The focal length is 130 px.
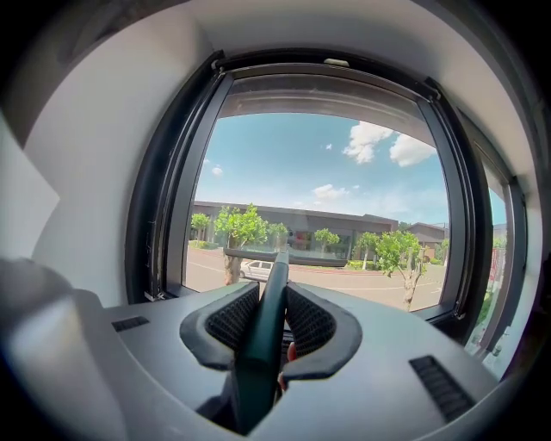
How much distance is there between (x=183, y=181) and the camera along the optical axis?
27.8 cm

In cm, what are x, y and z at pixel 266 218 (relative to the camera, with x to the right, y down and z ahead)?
(-1.6, -0.1, 30.9)

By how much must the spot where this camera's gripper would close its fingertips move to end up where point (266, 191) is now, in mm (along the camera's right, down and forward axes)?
(-10, -120, 210)

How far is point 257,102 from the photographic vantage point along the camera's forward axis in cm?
35.4

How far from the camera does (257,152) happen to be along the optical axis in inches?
12.99

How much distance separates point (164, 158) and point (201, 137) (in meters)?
0.12

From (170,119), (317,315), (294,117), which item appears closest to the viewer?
(317,315)

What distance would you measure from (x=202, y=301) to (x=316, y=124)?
441mm

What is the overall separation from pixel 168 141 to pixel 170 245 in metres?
0.25

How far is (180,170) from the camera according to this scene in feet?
0.87

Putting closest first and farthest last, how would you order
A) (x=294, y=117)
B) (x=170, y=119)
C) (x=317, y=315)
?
(x=317, y=315) < (x=170, y=119) < (x=294, y=117)

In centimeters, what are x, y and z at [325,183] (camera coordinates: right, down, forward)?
(12.6, -8.5, 29.9)

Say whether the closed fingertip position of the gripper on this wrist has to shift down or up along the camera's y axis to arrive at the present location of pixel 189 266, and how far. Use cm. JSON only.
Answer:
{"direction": "down", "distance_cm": 7.7}

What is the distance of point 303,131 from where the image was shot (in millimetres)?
320

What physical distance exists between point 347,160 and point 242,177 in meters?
0.28

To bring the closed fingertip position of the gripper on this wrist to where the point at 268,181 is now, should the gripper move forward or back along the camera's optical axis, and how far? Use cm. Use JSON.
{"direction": "forward", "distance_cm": 21.2}

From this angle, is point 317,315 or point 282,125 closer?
point 317,315

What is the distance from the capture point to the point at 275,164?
320mm

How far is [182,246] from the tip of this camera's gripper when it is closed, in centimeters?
29.5

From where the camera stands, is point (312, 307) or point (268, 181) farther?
point (268, 181)

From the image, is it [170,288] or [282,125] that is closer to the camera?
[170,288]

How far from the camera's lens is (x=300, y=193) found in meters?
0.31

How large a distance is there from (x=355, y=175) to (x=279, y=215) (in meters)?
0.22

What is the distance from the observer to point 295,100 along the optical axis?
1.106 ft

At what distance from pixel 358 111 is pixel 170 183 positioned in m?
0.58

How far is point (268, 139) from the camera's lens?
0.33 meters

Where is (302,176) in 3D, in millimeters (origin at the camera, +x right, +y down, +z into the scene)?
(73, -105, 309)
